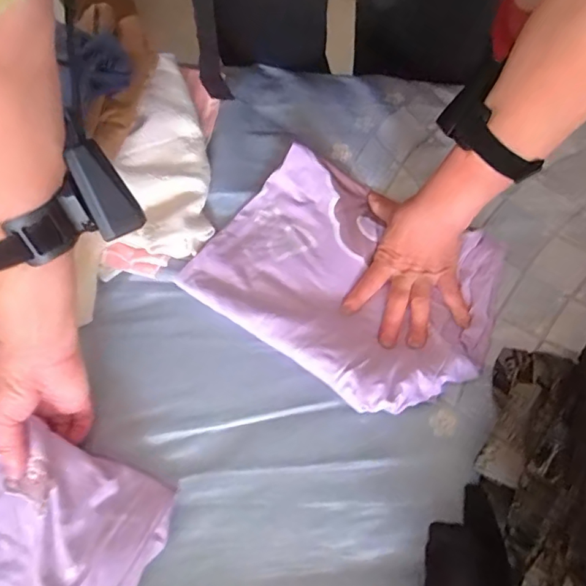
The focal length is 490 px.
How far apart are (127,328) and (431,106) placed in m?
0.447

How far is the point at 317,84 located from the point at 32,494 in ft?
1.835

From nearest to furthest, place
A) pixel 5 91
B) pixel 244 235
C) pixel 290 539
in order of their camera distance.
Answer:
pixel 5 91 → pixel 290 539 → pixel 244 235

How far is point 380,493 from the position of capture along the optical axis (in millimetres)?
428

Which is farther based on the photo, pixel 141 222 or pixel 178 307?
pixel 178 307

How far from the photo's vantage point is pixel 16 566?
14.93 inches

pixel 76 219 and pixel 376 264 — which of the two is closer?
pixel 76 219

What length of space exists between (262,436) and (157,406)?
0.105m

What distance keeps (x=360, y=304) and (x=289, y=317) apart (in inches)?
3.11

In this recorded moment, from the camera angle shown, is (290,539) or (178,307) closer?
(290,539)

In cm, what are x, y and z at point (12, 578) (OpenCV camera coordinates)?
(-21.7, 22.1, 37.6)

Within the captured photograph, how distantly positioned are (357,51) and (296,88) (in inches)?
8.84

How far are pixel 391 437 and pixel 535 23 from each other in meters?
0.347

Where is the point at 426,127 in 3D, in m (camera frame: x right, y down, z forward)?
(0.162, -0.201, 0.590)

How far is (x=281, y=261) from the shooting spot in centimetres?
50.8

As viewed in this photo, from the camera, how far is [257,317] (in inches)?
18.48

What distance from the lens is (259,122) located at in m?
0.602

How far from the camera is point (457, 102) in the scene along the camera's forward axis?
43.8cm

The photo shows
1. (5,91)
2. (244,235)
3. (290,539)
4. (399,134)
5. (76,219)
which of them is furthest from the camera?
(399,134)

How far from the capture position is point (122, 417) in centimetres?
45.7

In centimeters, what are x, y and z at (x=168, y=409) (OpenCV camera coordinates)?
(-11.9, 11.2, 46.4)

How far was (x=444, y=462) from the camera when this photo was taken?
0.437 meters

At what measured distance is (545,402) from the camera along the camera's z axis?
15.53 inches
